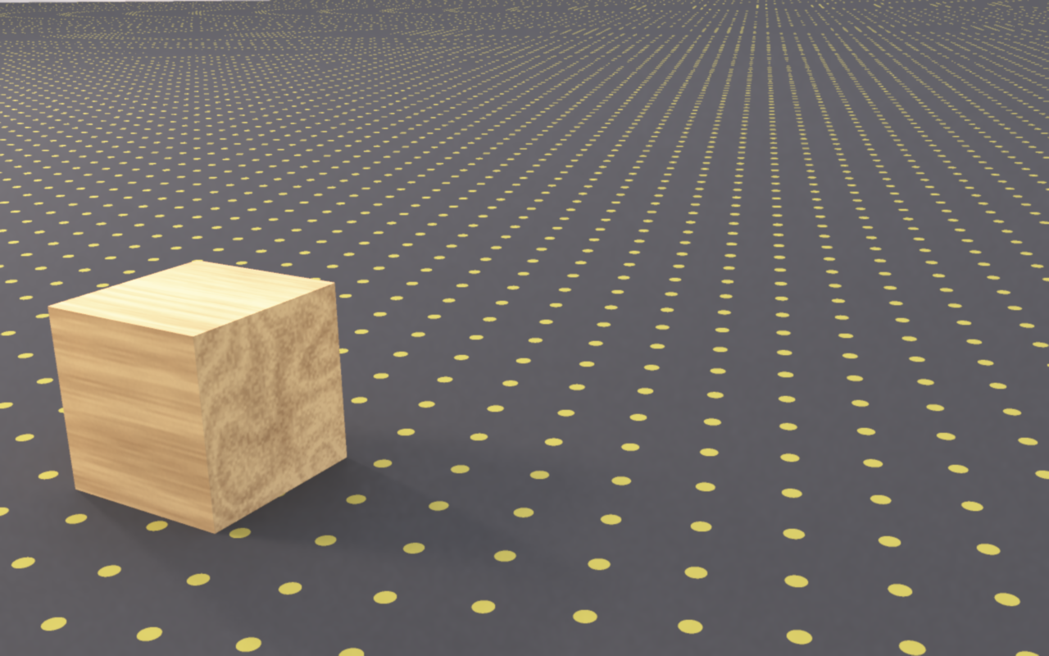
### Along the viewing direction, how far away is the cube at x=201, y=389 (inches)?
8.5 inches

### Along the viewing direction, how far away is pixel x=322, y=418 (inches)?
9.8 inches

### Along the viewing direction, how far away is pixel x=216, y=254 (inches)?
17.2 inches

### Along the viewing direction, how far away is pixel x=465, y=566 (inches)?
8.3 inches

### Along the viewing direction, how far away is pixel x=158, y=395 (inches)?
8.7 inches

